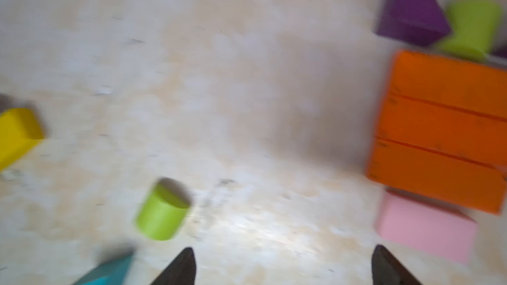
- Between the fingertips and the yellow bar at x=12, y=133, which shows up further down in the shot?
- The fingertips are further down in the shot.
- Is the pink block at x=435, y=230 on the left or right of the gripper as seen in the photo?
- My answer: right.
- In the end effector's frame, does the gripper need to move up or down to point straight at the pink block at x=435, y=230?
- The gripper should go down.
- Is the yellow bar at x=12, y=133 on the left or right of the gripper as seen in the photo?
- My answer: left.
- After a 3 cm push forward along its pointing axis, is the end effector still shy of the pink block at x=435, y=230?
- Yes.
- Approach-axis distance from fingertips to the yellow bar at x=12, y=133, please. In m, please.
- Around 0.105 m to go.
